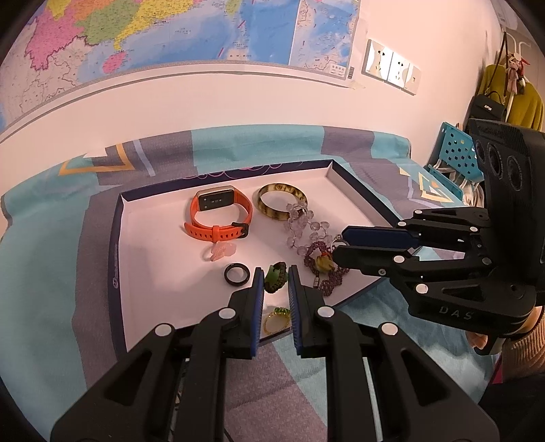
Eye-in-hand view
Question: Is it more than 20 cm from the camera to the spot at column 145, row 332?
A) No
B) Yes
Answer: A

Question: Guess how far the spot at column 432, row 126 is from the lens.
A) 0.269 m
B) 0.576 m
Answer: B

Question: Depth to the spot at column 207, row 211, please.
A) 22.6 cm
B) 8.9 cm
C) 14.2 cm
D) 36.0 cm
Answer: A

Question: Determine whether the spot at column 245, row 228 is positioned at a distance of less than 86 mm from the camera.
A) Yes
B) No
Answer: B

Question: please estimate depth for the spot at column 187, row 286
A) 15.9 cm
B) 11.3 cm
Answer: A

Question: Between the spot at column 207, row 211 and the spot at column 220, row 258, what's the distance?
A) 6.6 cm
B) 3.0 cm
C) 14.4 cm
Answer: A

